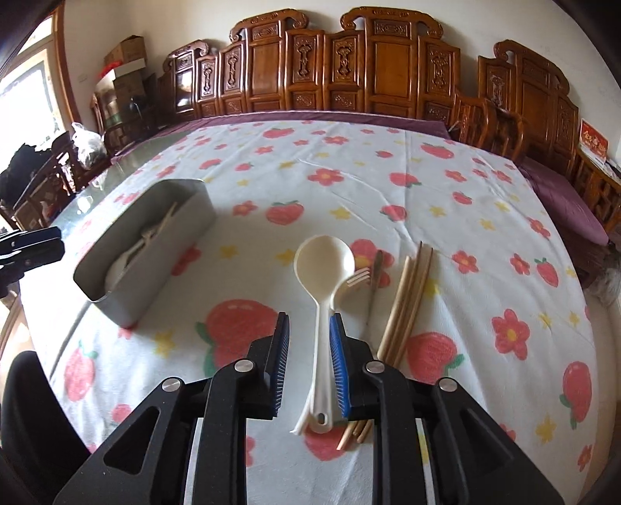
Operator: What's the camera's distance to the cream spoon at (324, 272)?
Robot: 217 millimetres
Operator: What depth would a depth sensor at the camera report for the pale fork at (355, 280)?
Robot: 207 millimetres
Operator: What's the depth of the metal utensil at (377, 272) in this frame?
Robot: 233 millimetres
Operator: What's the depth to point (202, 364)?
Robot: 180 millimetres
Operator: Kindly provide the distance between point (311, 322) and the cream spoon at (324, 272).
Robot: 47 millimetres
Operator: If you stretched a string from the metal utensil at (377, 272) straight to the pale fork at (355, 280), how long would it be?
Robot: 38 millimetres
